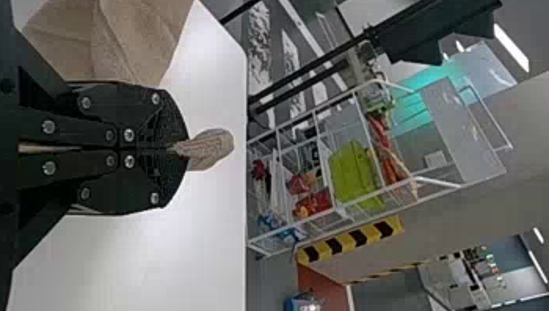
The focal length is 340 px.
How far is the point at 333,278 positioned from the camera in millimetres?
2848

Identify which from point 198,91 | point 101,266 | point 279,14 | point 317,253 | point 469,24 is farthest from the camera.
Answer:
point 279,14

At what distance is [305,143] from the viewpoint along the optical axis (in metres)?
2.388

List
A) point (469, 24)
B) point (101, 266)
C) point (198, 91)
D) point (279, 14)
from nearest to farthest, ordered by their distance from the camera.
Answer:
point (101, 266), point (198, 91), point (469, 24), point (279, 14)

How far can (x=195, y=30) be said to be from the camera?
906 mm

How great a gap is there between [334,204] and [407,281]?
4213 mm

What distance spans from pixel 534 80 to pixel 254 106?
6.766 feet

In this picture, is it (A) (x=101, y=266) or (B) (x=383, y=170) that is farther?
(B) (x=383, y=170)

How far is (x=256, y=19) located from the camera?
13.195 ft

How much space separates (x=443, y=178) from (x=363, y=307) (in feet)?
5.691

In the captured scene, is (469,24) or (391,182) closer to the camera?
(391,182)

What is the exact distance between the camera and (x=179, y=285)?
0.546 meters

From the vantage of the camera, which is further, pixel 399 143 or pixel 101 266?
pixel 399 143

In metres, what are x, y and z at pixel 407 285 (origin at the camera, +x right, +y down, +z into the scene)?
(2.018, 1.966, 5.050)

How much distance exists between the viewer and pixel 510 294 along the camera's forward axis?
10219 millimetres

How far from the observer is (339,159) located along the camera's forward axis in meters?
1.869

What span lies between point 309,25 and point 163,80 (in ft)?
21.413

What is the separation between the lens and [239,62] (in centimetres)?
104.9

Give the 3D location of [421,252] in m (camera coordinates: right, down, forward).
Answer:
(1.126, 0.740, 2.535)

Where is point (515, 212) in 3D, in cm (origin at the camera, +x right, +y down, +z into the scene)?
(161.0, 38.5, 214.3)

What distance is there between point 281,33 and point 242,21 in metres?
1.242

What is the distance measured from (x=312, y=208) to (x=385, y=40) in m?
1.168

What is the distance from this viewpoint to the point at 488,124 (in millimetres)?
2093
